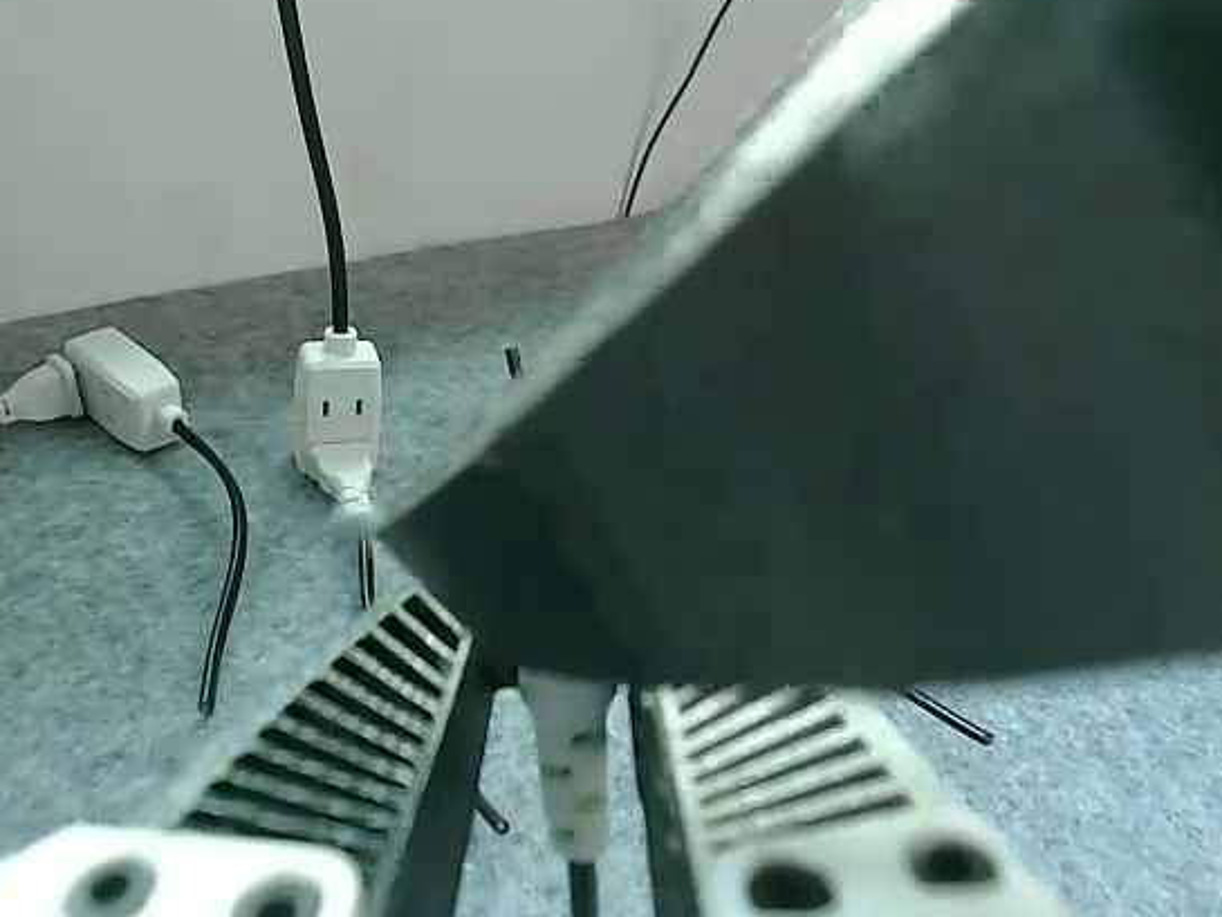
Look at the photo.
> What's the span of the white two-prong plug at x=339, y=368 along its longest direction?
0.059 metres
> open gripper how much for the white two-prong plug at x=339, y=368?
0.030 metres
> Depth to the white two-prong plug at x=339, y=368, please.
0.363 metres
